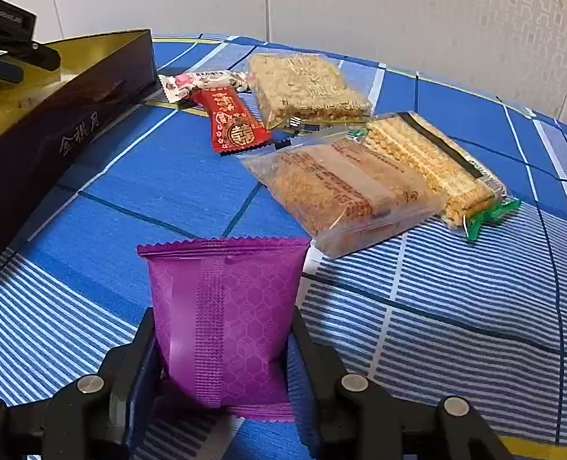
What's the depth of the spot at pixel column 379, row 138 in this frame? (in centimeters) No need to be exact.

I'd estimate 20 centimeters.

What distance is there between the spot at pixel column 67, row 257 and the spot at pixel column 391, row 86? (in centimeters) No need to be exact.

29 centimeters or so.

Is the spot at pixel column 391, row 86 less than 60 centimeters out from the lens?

Yes

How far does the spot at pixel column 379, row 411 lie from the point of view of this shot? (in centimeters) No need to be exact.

It's about 7 centimeters away.

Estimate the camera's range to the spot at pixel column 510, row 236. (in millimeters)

That's 168 millimeters.

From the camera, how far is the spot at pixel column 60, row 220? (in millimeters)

161 millimeters from the camera.

